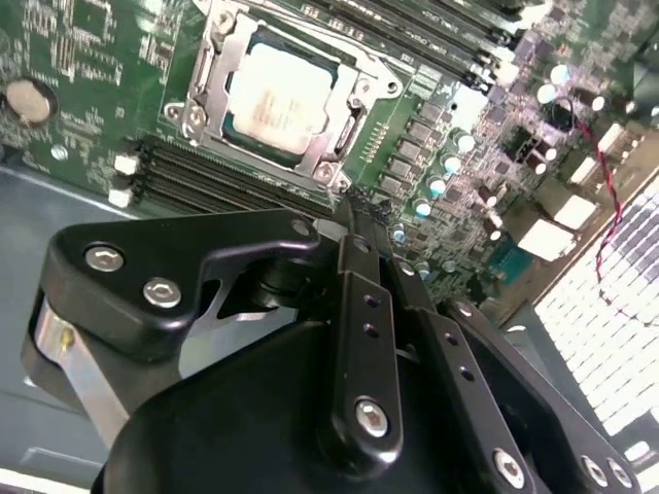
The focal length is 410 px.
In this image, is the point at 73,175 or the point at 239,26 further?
the point at 73,175

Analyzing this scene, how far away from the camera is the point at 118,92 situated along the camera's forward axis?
20.0 centimetres

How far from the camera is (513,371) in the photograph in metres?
0.10

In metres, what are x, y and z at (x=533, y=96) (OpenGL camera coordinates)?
(0.099, 0.071, -0.195)

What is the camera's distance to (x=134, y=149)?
0.20m

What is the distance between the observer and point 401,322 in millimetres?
104

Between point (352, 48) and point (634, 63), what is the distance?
0.429 ft

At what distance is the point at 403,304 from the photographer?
0.348 feet

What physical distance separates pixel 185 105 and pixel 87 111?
54mm

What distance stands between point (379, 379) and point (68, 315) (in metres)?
0.06

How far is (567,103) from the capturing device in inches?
7.70

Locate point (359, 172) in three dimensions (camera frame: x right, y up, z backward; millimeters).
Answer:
(17, 39, -219)

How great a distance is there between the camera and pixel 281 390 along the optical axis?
2.71 inches

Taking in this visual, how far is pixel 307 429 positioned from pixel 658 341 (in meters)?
0.15

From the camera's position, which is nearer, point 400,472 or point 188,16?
point 400,472

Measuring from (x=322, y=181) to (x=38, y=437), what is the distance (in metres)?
0.16

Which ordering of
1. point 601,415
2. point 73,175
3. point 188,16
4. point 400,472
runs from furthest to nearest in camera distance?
point 73,175 → point 188,16 → point 601,415 → point 400,472

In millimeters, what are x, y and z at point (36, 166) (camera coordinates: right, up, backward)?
(-160, 43, -222)

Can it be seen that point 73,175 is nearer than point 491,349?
No

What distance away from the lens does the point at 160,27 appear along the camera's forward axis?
0.605ft

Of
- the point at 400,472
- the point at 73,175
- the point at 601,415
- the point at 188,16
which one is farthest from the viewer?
the point at 73,175

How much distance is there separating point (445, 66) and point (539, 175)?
0.259 feet

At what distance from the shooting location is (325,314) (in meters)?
0.10
